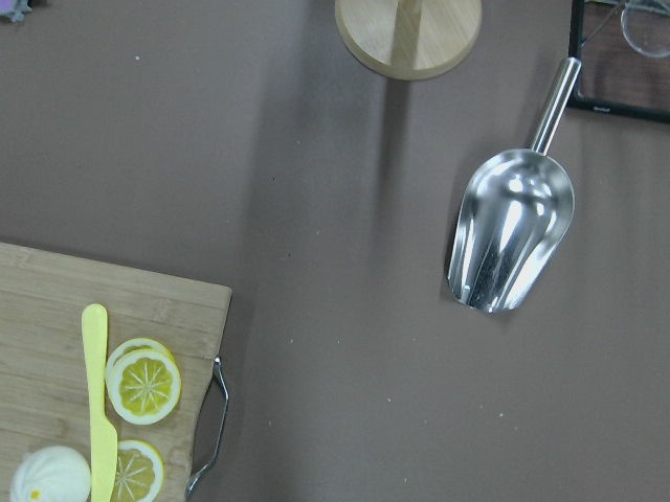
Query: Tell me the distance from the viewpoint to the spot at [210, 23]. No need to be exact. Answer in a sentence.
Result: The spot at [210, 23] appears at a camera distance of 0.49 m.
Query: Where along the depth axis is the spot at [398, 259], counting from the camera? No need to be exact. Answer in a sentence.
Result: The camera is separated from the spot at [398, 259] by 0.46 m.
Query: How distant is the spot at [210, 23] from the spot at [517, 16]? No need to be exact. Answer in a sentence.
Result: The distance from the spot at [517, 16] to the spot at [210, 23] is 0.32 m.
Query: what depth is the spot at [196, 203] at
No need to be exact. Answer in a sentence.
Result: The distance between the lens and the spot at [196, 203] is 0.46 m.
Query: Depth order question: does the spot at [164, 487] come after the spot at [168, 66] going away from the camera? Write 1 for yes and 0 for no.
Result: 0
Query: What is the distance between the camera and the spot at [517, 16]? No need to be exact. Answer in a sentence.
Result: The camera is separated from the spot at [517, 16] by 0.51 m.
